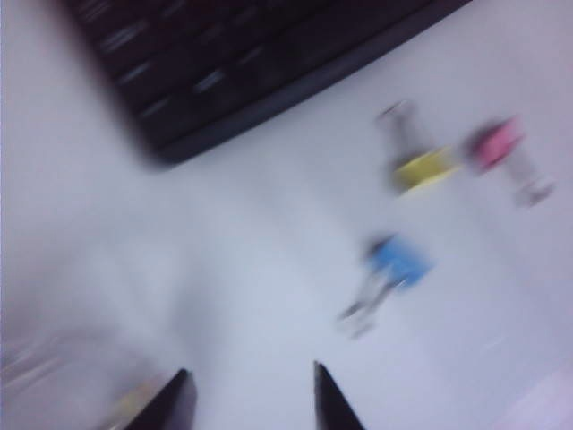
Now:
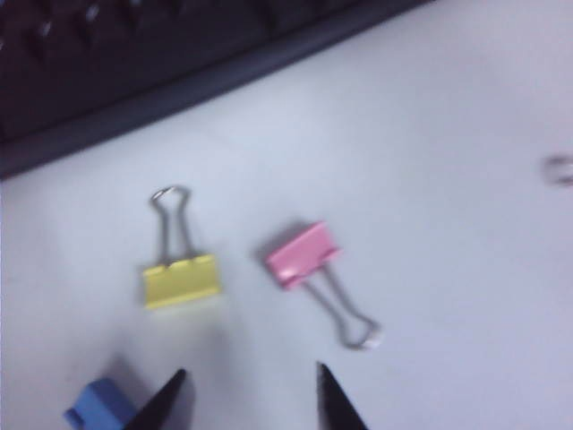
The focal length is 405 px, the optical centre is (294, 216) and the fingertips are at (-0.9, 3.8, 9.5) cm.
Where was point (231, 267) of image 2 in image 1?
[454, 154]
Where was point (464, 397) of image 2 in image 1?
out of view
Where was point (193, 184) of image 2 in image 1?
[416, 99]
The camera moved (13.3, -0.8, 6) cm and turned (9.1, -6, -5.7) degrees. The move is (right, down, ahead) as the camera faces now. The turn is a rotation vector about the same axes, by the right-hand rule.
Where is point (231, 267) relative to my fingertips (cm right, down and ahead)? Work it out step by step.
In image 1: (454, 154)
Lens distortion: small
Corrected for the turn = (454, 154) rotated by (-9.1, 6, 5.7) degrees = (506, 236)
Shift in x = 506 - 231 = 275 px
Pixels from centre = 506 - 294 = 212 px
Depth = (focal length × move right - pixels from centre × move ahead) / shift = (405 × 13.3 - 212 × 6) / 275 = (5386.5 - 1272) / 275 = 4114.5 / 275 = 15.0 cm
Right of the camera = (x - centre x) × depth / focal length = (231 - 294) × 15.0 / 405 = -2.3 cm
Down from the camera = (y - centre y) × depth / focal length = (267 - 216) × 15.0 / 405 = 1.9 cm
Offset = (right, down, depth) - fingertips = (-2.3, 1.9, 15.0) - (-0.9, 3.8, 9.5) = (-1.4, -1.9, 5.5) cm
Between the fingers? no
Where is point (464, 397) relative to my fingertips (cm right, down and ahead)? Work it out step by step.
In image 1: out of view, so can't triangulate
Estimated depth ≈ 13.9 cm
Right of the camera = (x - centre x) × depth / focal length = (464 - 294) × 13.9 / 405 = 5.8 cm
Down from the camera = (y - centre y) × depth / focal length = (397 - 216) × 13.9 / 405 = 6.2 cm
Offset = (right, down, depth) - fingertips = (5.8, 6.2, 13.9) - (-0.9, 3.8, 9.5) = (6.7, 2.4, 4.4) cm
Between the fingers? no
